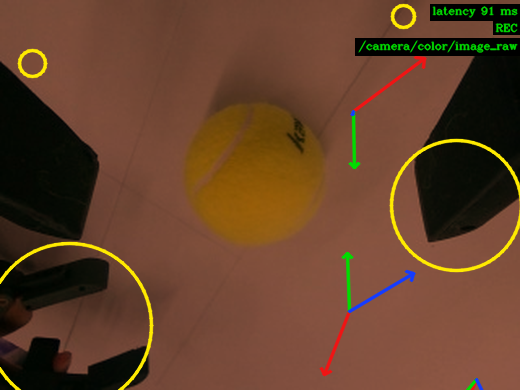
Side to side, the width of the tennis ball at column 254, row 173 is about 2.4 in.
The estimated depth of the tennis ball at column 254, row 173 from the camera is 5.5 in.
